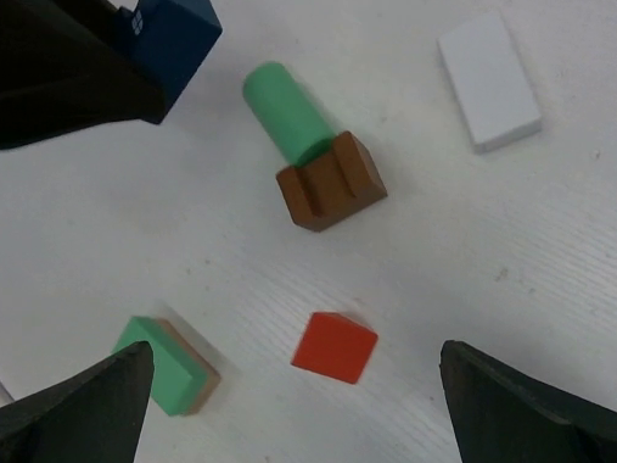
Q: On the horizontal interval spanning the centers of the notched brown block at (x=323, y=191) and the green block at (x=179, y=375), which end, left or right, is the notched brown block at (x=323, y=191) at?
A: right
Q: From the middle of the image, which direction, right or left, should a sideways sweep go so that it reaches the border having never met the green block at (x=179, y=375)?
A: right
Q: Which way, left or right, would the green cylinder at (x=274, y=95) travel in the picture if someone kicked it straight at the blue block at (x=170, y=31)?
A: left
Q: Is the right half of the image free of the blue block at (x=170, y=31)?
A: yes
